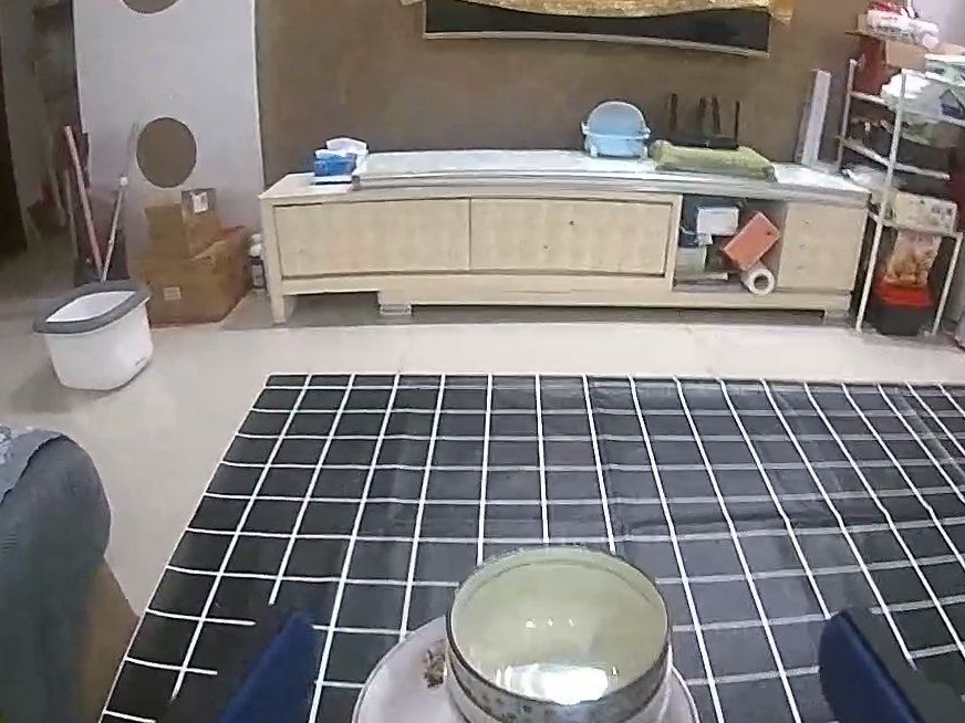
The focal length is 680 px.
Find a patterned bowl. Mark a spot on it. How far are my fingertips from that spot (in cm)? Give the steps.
Where the fingertips would meet: at (561, 598), depth ~ 13.1 cm
Patterned bowl: at (556, 635), depth ~ 28.4 cm
Ahead = object depth - fingertip depth = 28.4 - 13.1 = 15.3 cm
Right of the fingertips ~ -0.3 cm
Down from the fingertips ~ 5.8 cm
Straight-line distance = sqrt(ahead**2 + right**2 + down**2) = sqrt(15.3**2 + (-0.3)**2 + 5.8**2) = 16.4 cm
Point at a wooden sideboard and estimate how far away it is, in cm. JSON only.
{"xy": [488, 226], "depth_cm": 173.9}
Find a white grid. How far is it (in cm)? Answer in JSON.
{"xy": [771, 505], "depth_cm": 54.5}
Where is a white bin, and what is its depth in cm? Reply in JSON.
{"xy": [95, 335], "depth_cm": 137.5}
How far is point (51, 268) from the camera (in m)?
2.30
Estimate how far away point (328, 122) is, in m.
1.87
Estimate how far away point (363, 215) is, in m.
1.69
